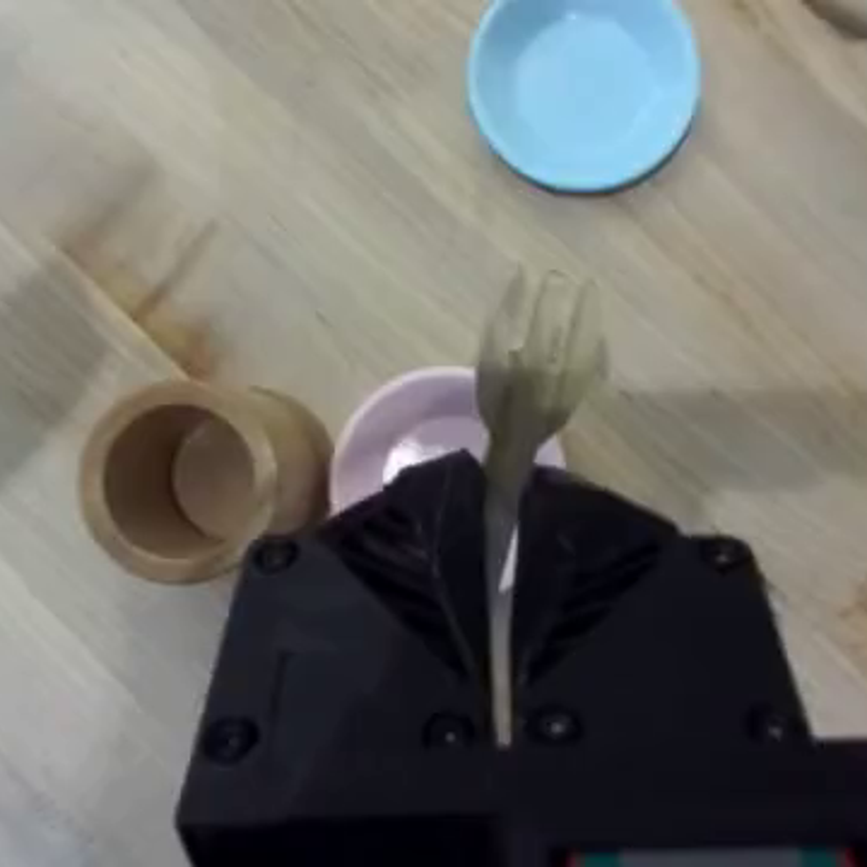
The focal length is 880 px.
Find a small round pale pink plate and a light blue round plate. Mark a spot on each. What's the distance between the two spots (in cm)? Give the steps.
Small round pale pink plate: at (417, 422), depth: about 30.1 cm
Light blue round plate: at (584, 63), depth: about 30.8 cm
Difference across the image: about 13.8 cm
Depth difference = 30.8 - 30.1 = 0.7 cm
Total distance = sqrt(difference across the image^2 + depth difference^2) = sqrt(13.8^2 + 0.7^2) = 13.8 cm
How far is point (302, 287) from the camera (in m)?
0.310
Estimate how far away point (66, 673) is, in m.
0.306
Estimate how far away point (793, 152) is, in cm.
30.8
